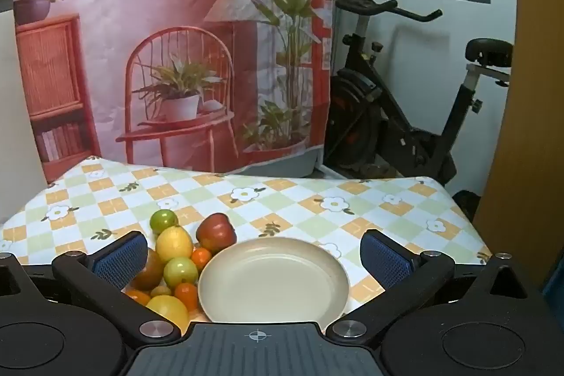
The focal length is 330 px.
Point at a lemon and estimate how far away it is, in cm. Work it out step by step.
Pixel: (173, 243)
Edge pixels: (155, 248), (191, 239)
Size in pixels = √((191 - 155)² + (248 - 239)²) = 37 px
Actual size ≈ 5.3 cm
Distance = focal length × actual size / size in pixels = 330 × 5.3 / 37 = 47.3 cm
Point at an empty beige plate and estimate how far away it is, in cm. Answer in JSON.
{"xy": [273, 282], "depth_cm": 42.7}
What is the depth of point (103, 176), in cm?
72.5
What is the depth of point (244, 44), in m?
1.184
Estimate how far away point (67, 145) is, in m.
0.946
